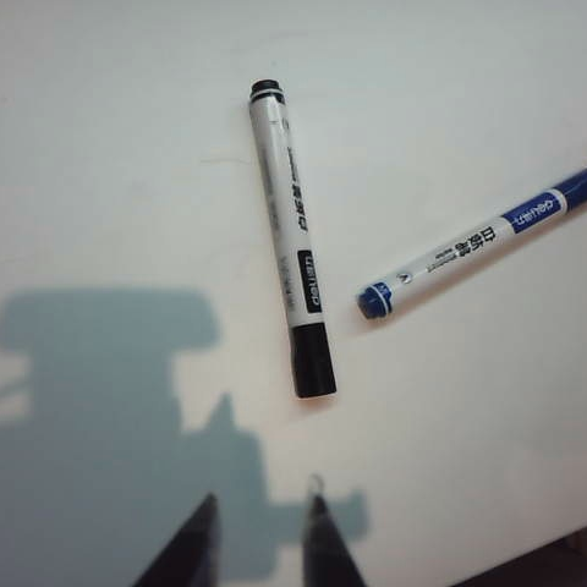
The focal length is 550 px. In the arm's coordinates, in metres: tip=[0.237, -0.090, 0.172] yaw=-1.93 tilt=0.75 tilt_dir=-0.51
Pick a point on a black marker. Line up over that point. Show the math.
Black marker: at (312, 366)
Where the gripper would land: (246, 461)
Gap right in the picture ≈ 0.025 m
Gap up in the picture ≈ 0.041 m
Picture right, in the arm's axes = (cos(yaw), sin(yaw)) = (cos(-1.93), sin(-1.93)) = (-0.352, -0.936)
Picture up, in the arm's axes = (-sin(yaw), cos(yaw)) = (0.936, -0.352)
Move = gap right * picture right + gap up * picture up = 0.025 * (-0.352, -0.936) + 0.041 * (0.936, -0.352) = (0.030, -0.038) m
Goal = tip + move = (0.237, -0.090) + (0.030, -0.038) = (0.267, -0.128) m
Distance to move = sqrt(0.030^2 + (-0.038)^2) = 0.048 m
Lined up before the move (within 0.02 m)? 0.048 >= 0.02, so no
